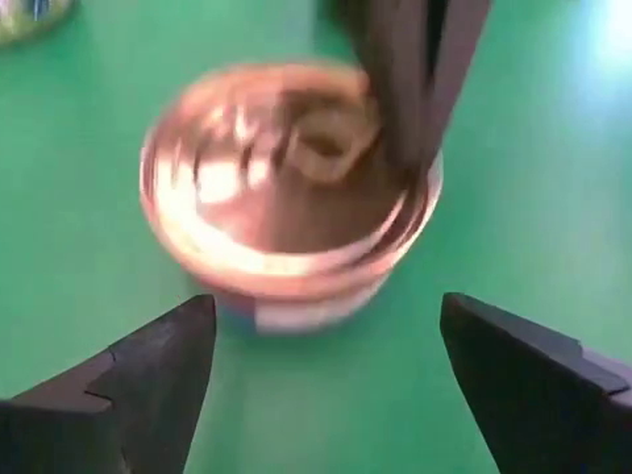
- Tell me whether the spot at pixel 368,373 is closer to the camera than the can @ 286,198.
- nope
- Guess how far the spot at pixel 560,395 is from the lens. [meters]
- Its depth is about 0.068m.
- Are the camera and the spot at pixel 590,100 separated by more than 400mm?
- nope
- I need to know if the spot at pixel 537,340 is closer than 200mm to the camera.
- yep
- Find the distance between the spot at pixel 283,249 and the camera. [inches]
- 4.3in from the camera.
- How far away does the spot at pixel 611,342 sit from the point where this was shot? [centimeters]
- The camera is 15.1cm from the spot at pixel 611,342.
